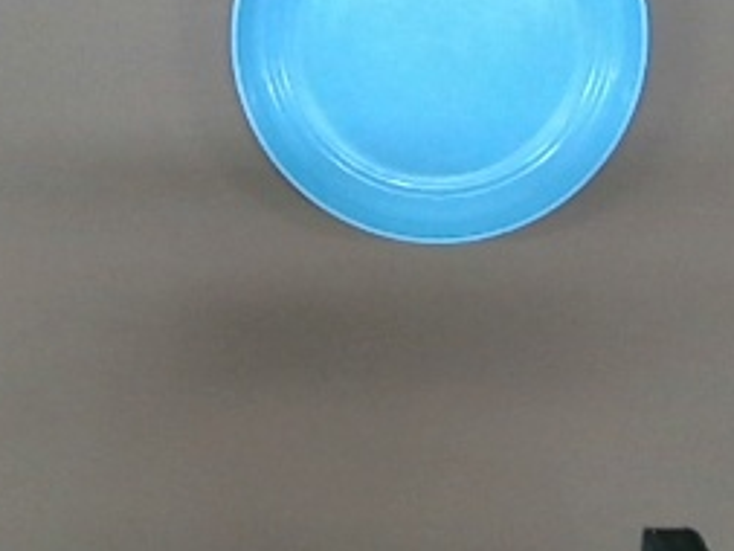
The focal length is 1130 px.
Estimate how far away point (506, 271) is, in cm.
58.0
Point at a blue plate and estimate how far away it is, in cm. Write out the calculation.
Pixel: (442, 1)
Edge pixels: (233, 36), (645, 36)
Span in the image = 645 − 233 = 412 px
Physical span ≈ 19.6 cm
Depth = focal length × physical span ÷ span in the image = 1130 × 19.6 ÷ 412 = 53.8 cm
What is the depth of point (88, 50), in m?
0.560
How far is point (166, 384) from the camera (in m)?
0.592
